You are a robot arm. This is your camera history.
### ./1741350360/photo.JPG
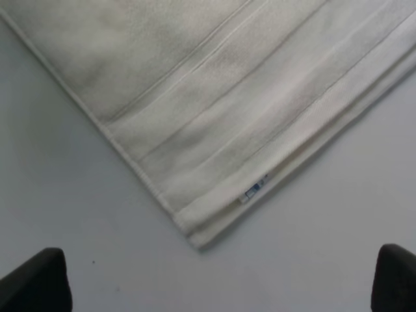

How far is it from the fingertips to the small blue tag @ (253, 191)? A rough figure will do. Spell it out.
one hundred sixty-eight millimetres
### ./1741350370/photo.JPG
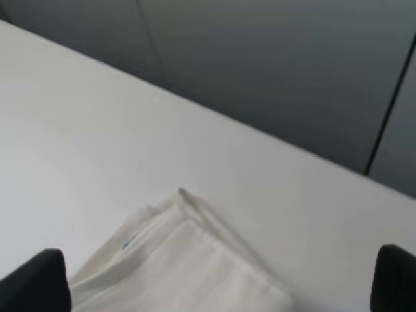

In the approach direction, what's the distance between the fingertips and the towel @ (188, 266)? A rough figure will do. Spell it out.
one hundred seventy-two millimetres
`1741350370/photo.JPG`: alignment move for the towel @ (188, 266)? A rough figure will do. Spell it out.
left: nineteen millimetres, down: one hundred thirty-six millimetres
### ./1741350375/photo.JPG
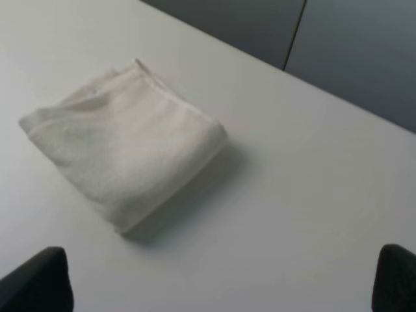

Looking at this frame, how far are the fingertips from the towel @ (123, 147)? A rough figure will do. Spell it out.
three hundred thirty millimetres
